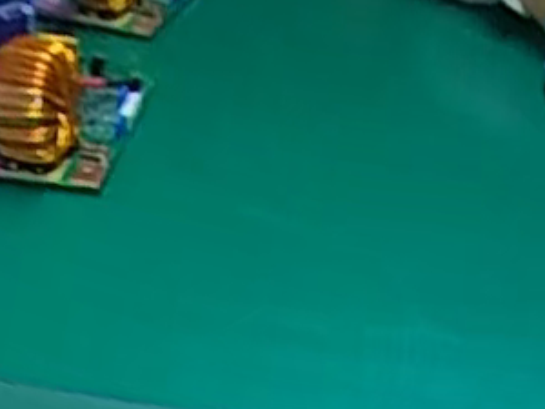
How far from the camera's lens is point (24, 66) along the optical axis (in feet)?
1.88

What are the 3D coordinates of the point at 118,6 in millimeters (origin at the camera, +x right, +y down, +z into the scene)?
(-101, -131, 758)

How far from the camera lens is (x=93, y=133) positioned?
24.92 inches

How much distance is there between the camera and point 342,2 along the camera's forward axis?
761 mm

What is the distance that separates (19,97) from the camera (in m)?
0.58

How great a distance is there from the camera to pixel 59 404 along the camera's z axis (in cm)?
46.8

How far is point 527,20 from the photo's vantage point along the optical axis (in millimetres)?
758

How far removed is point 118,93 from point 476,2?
0.975 feet

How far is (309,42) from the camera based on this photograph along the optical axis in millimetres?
787

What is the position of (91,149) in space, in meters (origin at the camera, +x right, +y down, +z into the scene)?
(-0.098, -0.029, 0.619)

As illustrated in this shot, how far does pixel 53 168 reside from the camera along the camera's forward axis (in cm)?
60.1

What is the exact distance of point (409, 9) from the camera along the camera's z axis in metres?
0.79

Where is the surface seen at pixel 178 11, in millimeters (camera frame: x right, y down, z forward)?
(-62, -130, 768)
